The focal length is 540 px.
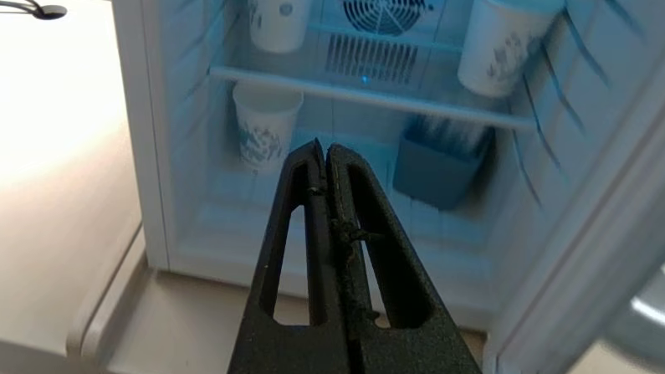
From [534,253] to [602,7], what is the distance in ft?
0.639

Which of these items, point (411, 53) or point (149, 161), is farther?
point (411, 53)

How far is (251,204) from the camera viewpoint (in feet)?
1.867

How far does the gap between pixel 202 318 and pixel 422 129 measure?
0.967 ft

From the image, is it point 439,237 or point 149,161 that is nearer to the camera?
point 149,161

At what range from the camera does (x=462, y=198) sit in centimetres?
59.8

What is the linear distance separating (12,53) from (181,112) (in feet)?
1.788

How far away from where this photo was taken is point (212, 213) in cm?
55.1

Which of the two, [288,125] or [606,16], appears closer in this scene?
[606,16]

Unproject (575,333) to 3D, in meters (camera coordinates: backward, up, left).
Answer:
(-0.418, -0.109, -0.178)

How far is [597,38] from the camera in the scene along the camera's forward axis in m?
0.400

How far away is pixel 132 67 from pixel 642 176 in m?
0.336

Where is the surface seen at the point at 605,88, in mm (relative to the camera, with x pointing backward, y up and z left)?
(-382, 67, -182)

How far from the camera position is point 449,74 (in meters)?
0.565

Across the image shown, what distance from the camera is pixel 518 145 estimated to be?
514mm

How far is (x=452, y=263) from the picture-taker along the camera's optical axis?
0.556 m

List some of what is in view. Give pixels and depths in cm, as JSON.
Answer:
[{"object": "dark bin", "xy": [439, 167], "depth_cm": 56.9}]

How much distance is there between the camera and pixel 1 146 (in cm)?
65.2
